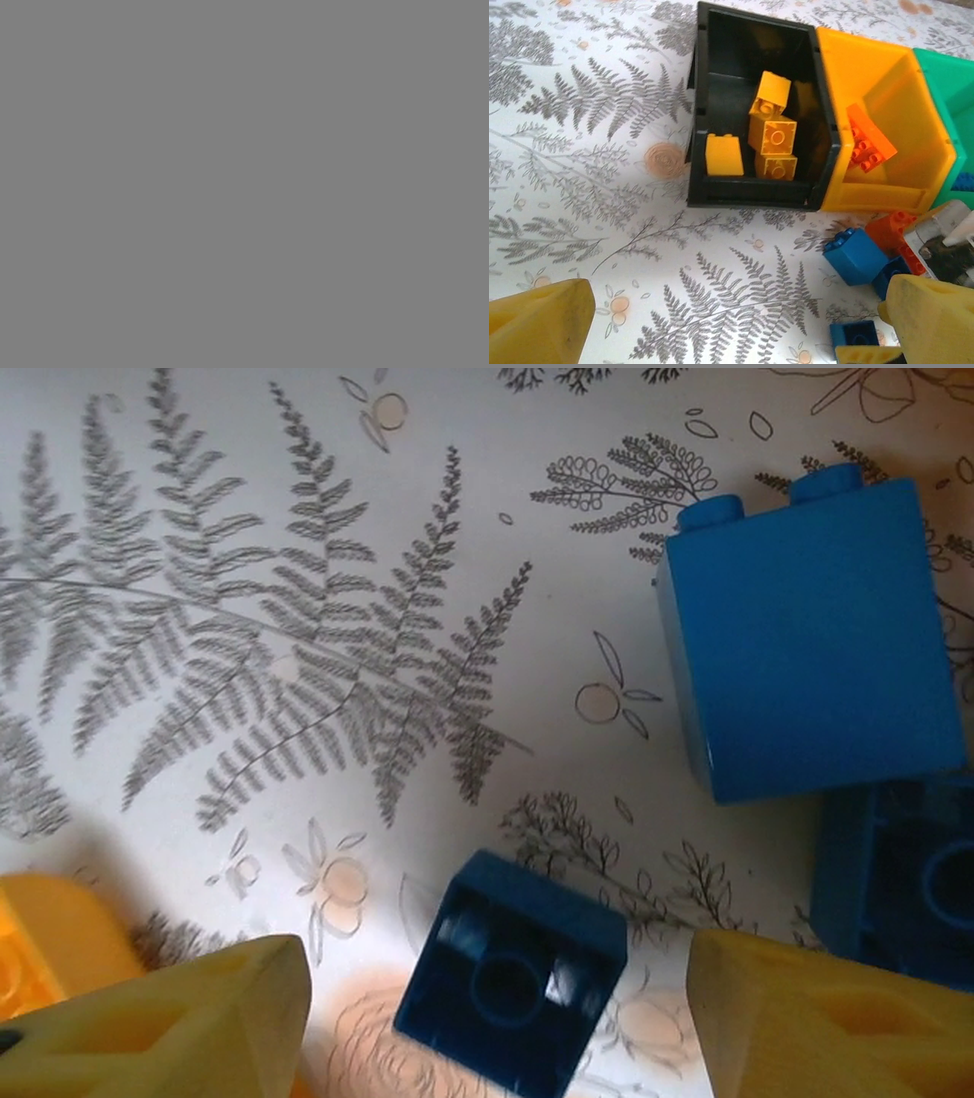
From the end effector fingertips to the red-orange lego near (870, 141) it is 23.7 cm.
